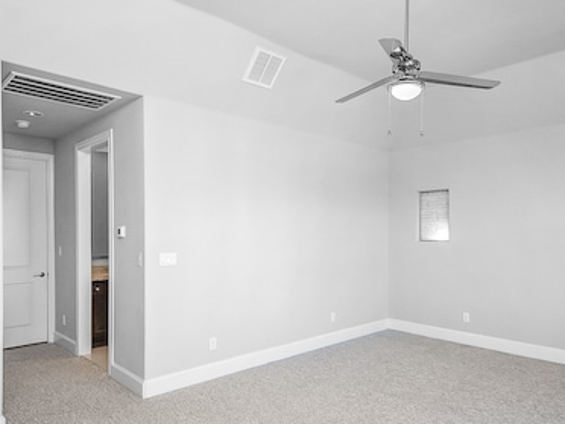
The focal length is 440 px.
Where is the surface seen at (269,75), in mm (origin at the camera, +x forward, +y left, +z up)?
(4277, 110, 1283)

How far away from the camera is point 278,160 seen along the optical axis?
5046 millimetres

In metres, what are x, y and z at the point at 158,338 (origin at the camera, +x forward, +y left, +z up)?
(3.93, 1.10, -1.14)

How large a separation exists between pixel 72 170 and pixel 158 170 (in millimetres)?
1836

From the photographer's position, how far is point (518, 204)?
199 inches

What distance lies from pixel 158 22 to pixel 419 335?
15.9 feet

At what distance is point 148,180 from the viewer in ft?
13.0

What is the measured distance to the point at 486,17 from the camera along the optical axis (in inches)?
135

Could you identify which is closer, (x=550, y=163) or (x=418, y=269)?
(x=550, y=163)

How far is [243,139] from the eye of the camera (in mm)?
4702

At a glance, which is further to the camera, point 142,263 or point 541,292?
point 541,292

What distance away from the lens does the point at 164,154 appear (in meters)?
4.08

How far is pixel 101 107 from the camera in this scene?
170 inches

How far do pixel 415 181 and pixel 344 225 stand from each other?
1.25 m

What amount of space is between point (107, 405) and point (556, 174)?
16.7 ft

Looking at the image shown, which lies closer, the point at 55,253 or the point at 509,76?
the point at 509,76

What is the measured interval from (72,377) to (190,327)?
1.33m

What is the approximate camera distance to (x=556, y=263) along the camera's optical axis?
15.5 feet

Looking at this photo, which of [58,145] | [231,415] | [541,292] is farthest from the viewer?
[58,145]

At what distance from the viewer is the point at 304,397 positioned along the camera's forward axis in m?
3.72

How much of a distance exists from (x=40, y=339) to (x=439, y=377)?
4.88m

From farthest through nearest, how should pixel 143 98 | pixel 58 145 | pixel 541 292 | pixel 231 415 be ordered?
pixel 58 145
pixel 541 292
pixel 143 98
pixel 231 415

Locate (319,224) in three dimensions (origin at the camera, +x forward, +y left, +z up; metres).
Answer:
(5.47, -0.48, -0.17)
